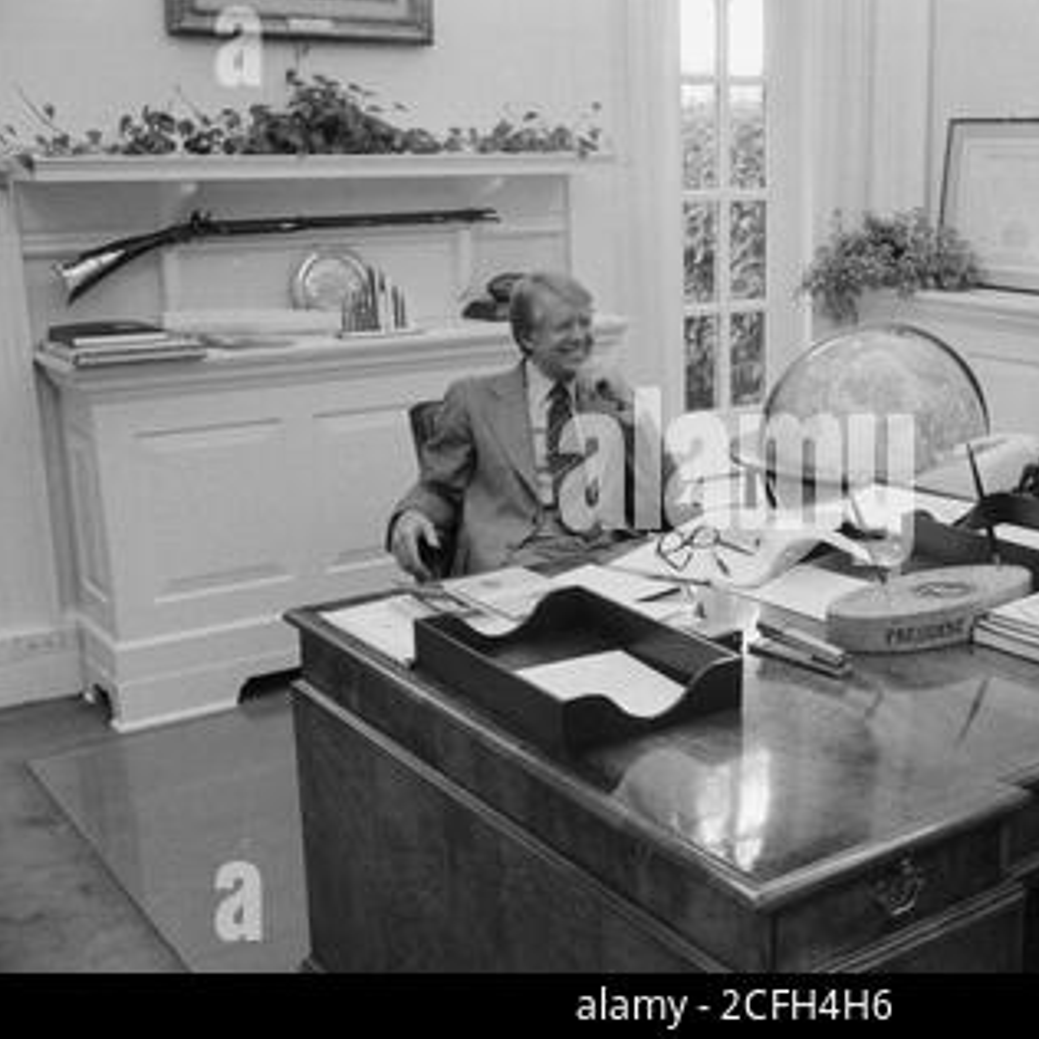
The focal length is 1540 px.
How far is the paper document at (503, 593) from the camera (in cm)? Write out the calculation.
Edges: (455, 597), (549, 577)
Actual span across the line of sight ≈ 16.6 cm
Span in the image = √((549 − 455)² + (597 − 577)²) = 96 px
Distance = focal length × actual span / span in the image = 1540 × 16.6 / 96 = 266.3 cm
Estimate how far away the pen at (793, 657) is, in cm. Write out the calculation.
Edges: (751, 643), (846, 673)
Actual span across the line of sight ≈ 15.3 cm
Span in the image = √((846 − 751)² + (673 − 643)²) = 100 px
Distance = focal length × actual span / span in the image = 1540 × 15.3 / 100 = 235.6 cm
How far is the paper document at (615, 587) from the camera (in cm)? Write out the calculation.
Edges: (553, 580), (678, 589)
Actual span across the line of sight ≈ 22.4 cm
Span in the image = √((678 − 553)² + (589 − 580)²) = 125 px
Distance = focal length × actual span / span in the image = 1540 × 22.4 / 125 = 276.0 cm
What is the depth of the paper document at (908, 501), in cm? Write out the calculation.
Edges: (850, 493), (970, 512)
Actual span across the line of sight ≈ 25.1 cm
Span in the image = √((970 − 850)² + (512 − 493)²) = 121 px
Distance = focal length × actual span / span in the image = 1540 × 25.1 / 121 = 319.5 cm
